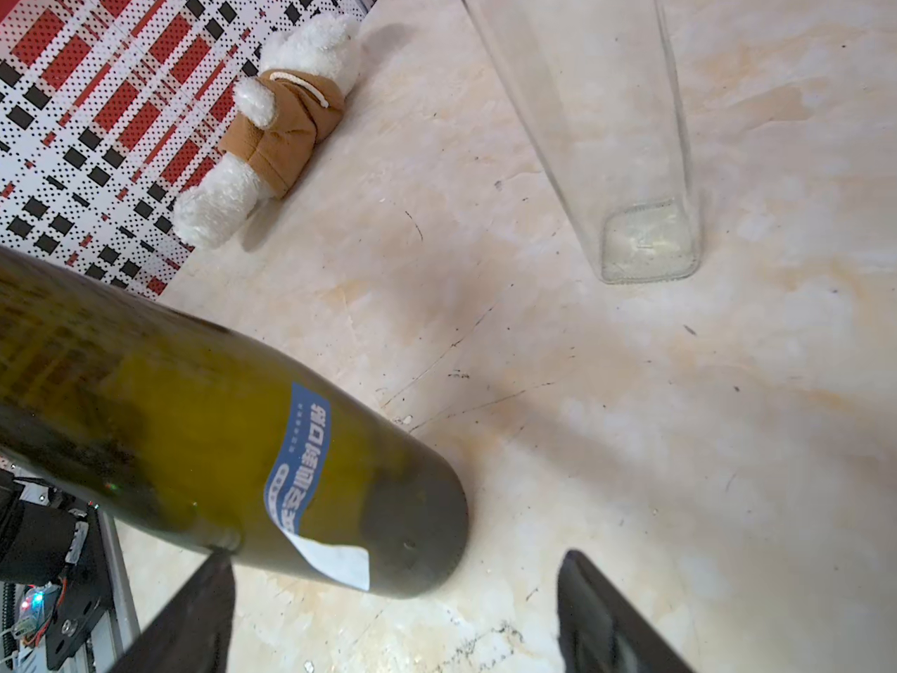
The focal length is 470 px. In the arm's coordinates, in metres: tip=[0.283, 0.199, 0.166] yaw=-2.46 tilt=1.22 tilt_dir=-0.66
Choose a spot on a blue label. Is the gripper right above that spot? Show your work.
Blue label: pixel (291, 486)
Spot straight below the gripper: (595, 665)
Gap right in the picture ≈ -0.060 m
Gap up in the picture ≈ 0.040 m
Picture right, in the arm's axes = (cos(yaw), sin(yaw)) = (cos(-2.46), sin(-2.46)) = (-0.777, -0.630)
Picture up, in the arm's axes = (-sin(yaw), cos(yaw)) = (0.630, -0.777)
Move = gap right * picture right + gap up * picture up = -0.060 * (-0.777, -0.630) + 0.040 * (0.630, -0.777) = (0.072, 0.007) m
Target = tip + move = (0.283, 0.199) + (0.072, 0.007) = (0.355, 0.206) m
Length of the move = sqrt(0.072^2 + 0.007^2) = 0.072 m
Lined up (within 0.02 m)? 0.072 >= 0.02, so no
